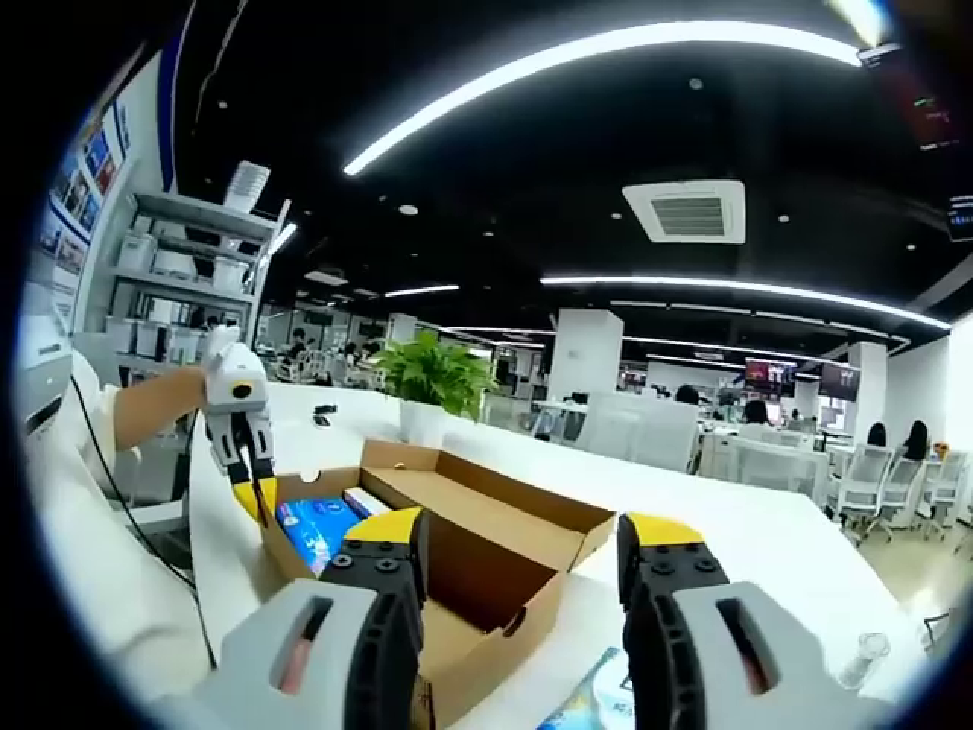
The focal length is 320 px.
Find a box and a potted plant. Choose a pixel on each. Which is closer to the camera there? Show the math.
Box: pixel (456, 533), depth ~ 28.2 cm
Potted plant: pixel (435, 377), depth ~ 86.2 cm
Comparison: 28.2 < 86.2
Answer: box
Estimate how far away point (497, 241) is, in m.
3.65
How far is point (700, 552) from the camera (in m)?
0.07
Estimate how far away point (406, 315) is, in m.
5.33
